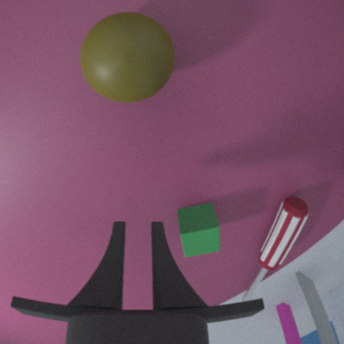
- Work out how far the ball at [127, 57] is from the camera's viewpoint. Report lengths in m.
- I'd estimate 0.075 meters.
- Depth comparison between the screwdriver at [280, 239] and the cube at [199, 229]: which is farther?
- Farther: the screwdriver
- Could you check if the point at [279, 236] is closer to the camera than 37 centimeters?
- yes
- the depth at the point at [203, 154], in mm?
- Roughly 148 millimeters.
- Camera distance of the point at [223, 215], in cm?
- I'd say 17.8 centimeters.
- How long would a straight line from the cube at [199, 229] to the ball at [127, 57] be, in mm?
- Close to 113 millimeters.
